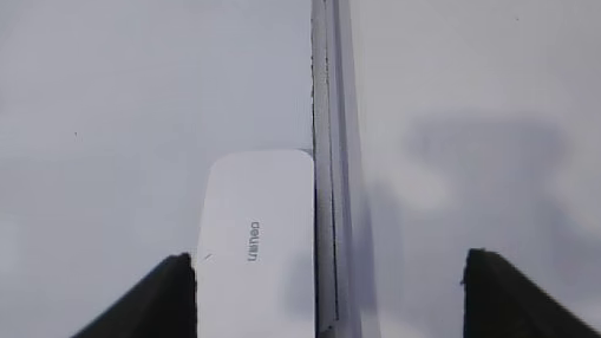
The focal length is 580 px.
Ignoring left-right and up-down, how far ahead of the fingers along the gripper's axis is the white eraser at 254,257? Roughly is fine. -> 15 cm
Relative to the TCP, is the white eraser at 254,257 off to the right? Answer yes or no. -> no
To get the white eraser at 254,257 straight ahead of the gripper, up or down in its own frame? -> down
